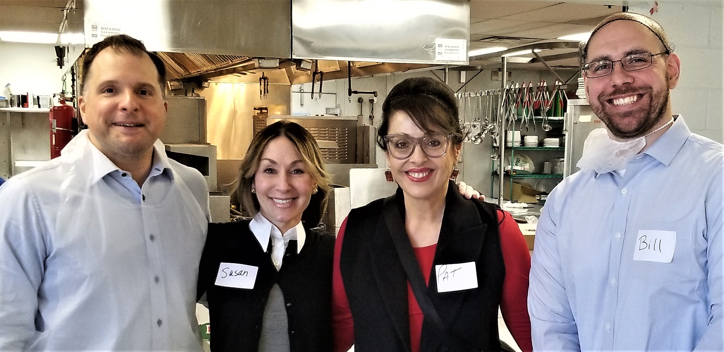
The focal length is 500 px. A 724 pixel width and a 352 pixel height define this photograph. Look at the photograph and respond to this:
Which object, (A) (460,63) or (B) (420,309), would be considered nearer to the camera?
(B) (420,309)

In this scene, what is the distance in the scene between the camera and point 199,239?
161cm

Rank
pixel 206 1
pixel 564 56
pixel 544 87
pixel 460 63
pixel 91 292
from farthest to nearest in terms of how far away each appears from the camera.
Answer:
pixel 544 87, pixel 564 56, pixel 460 63, pixel 206 1, pixel 91 292

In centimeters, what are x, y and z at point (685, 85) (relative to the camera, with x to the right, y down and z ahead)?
(164, -46, 255)

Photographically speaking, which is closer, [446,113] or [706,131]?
[446,113]

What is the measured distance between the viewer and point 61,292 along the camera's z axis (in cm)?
132

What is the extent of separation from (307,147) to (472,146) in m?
6.76

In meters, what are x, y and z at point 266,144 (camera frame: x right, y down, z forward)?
(-0.31, -0.10, 1.61)

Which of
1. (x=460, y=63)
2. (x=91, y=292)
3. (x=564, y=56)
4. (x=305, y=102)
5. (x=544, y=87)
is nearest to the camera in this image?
(x=91, y=292)

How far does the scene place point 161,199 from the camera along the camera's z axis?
1520 mm

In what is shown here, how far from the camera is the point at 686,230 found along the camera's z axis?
1.17 metres

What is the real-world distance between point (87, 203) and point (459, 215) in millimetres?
1048

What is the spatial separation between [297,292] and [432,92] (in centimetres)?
72

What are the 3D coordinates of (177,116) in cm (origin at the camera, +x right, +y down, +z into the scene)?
(-153, -50, 419)

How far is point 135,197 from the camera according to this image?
146cm

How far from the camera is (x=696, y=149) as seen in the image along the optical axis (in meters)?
1.23

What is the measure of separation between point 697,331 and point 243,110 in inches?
187

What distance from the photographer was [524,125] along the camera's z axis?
7.66 meters

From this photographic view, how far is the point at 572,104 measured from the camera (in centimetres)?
395

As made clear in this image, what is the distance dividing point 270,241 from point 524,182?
665 centimetres

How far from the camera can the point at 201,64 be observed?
13.1ft

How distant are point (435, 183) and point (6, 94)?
6255 millimetres

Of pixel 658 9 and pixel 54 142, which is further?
pixel 54 142
